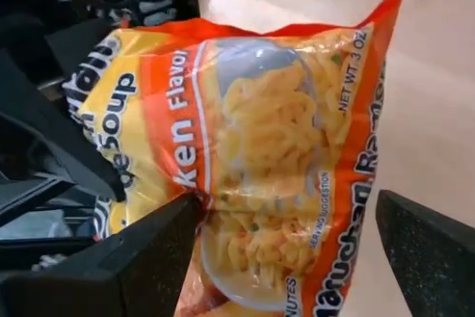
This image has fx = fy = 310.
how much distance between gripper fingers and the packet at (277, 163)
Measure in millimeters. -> 21 mm.
